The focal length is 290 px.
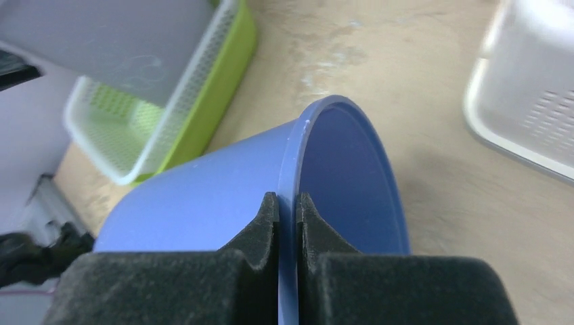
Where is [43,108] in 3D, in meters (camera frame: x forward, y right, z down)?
(0.680, -0.588, -0.137)

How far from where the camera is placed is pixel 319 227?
96 millimetres

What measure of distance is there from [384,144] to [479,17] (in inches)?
7.29

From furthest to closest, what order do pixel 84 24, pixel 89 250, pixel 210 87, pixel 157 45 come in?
pixel 89 250
pixel 210 87
pixel 157 45
pixel 84 24

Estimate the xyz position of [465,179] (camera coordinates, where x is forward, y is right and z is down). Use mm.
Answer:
(321, 192, 15)

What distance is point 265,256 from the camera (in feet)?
0.238

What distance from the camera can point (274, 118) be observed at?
44.9 cm

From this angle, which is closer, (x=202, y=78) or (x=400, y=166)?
(x=400, y=166)

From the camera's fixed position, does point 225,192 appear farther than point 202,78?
No

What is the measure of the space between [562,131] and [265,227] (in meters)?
0.253

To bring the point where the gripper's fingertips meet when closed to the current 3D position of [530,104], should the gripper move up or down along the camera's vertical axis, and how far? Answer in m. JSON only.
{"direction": "up", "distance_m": 0.062}

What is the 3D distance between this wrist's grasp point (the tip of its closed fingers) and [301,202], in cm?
2.6

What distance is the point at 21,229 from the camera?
0.736m

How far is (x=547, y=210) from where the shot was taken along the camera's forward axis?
285 millimetres

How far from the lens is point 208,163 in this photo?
0.191 meters

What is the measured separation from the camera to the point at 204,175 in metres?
0.181

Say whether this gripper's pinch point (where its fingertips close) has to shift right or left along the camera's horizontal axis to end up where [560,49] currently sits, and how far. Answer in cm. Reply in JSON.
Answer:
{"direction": "right", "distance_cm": 14.6}

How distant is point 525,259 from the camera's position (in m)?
0.285

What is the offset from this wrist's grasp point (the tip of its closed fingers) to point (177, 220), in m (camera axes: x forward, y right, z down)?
(0.020, -0.065, 0.015)

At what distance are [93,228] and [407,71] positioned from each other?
0.666 metres

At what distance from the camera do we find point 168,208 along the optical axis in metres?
0.180

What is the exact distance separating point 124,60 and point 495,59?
1.302ft

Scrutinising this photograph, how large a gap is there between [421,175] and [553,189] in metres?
0.122

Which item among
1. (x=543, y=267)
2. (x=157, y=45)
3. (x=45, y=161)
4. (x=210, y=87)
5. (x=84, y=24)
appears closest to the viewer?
(x=543, y=267)

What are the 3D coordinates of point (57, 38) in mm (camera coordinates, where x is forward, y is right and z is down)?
(303, -247, -134)

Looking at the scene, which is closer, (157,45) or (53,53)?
(53,53)

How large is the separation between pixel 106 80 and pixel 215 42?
155 millimetres
